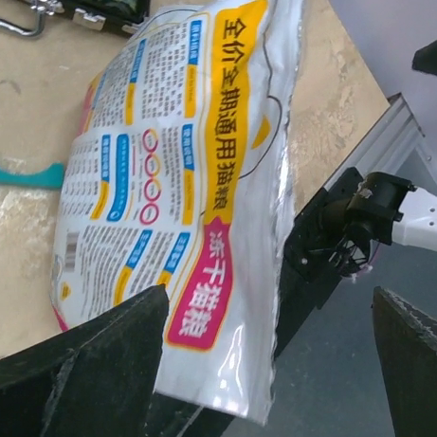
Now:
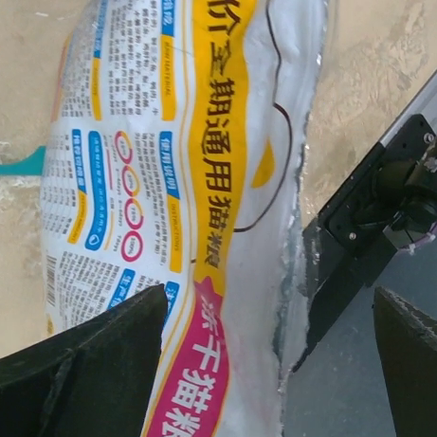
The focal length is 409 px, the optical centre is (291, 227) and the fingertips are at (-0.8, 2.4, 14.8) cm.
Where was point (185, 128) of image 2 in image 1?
[202, 120]
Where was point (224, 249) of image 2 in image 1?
[231, 193]
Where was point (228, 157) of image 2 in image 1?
[234, 135]
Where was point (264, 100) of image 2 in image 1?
[260, 97]
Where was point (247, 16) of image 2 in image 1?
[249, 51]
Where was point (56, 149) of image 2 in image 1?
[84, 152]
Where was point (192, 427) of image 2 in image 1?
[205, 319]
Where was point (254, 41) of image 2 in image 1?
[254, 63]
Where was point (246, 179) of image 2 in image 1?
[247, 145]
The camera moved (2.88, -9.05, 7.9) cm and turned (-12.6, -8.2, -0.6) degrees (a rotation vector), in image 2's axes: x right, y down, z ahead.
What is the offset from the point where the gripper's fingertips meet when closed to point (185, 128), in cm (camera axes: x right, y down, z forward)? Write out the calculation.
Match in image 1: (202, 120)
Lens distortion: small
Without the rotation = (202, 120) rotated by (12.6, 8.2, 0.6) degrees = (259, 19)
Disparity in y = 19 - 128 = -109 px
Pixels from centre = 19 - 227 = -208 px
Depth = (focal length * move down - pixels from centre * move ahead) / disparity = (409 * (-9.05) - (-208) * 7.9) / (-109) = (-3701.45 - (-1643.2)) / (-109) = -2058.25 / (-109) = 18.9 cm
Right of the camera = (x - centre x) * depth / focal length = (185 - 291) * 18.9 / 409 = -4.9 cm
Down from the camera = (y - centre y) * depth / focal length = (128 - 227) * 18.9 / 409 = -4.6 cm
From the fingertips = (right, down, depth) - fingertips = (-4.9, -4.6, 18.9) - (-0.8, 2.4, 14.8) = (-4.1, -7.0, 4.1) cm
Is that point where the fingertips would close? no
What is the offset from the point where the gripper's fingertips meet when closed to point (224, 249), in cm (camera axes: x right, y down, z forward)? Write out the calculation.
Match in image 1: (231, 193)
Lens distortion: small
Without the rotation = (231, 193) rotated by (12.6, 8.2, 0.6) degrees = (290, 100)
Disparity in y = 100 - 249 = -149 px
Pixels from centre = 100 - 227 = -127 px
Depth = (focal length * move down - pixels from centre * move ahead) / disparity = (409 * (-9.05) - (-127) * 7.9) / (-149) = (-3701.45 - (-1003.3)) / (-149) = -2698.15 / (-149) = 18.1 cm
Right of the camera = (x - centre x) * depth / focal length = (224 - 291) * 18.1 / 409 = -3.0 cm
Down from the camera = (y - centre y) * depth / focal length = (249 - 227) * 18.1 / 409 = 1.0 cm
From the fingertips = (right, down, depth) - fingertips = (-3.0, 1.0, 18.1) - (-0.8, 2.4, 14.8) = (-2.2, -1.4, 3.3) cm
Is that point where the fingertips would close? no
